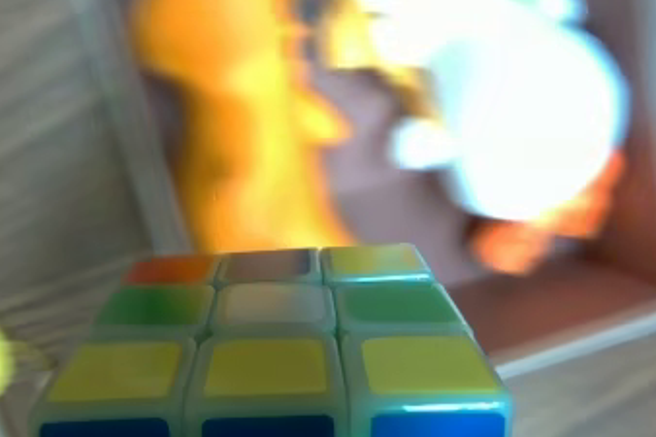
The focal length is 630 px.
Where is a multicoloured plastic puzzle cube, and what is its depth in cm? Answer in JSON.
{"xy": [272, 410], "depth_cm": 7.1}
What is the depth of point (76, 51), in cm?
28.4
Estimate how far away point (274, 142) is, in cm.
24.0
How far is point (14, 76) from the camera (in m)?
0.28
